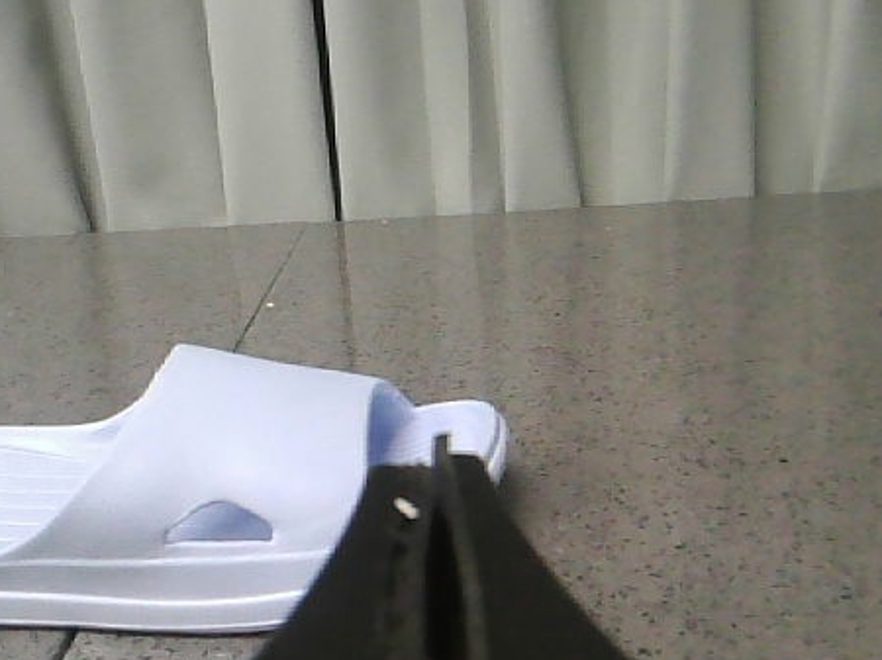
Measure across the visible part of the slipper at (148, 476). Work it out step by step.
Actual size ≈ 7.7 cm
Endpoints: (142, 630), (152, 383)
Size in the image = √((152 - 142)² + (630 - 383)²) = 247 px
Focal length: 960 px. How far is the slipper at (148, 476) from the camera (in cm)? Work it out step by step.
Distance = focal length · actual size / size in the image = 960 · 7.7 / 247 = 29.9 cm
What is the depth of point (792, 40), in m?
0.720
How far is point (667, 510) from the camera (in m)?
0.333
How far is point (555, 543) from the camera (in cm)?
31.8
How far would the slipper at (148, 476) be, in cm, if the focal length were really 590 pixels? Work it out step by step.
Distance = focal length · actual size / size in the image = 590 · 7.7 / 247 = 18.4 cm
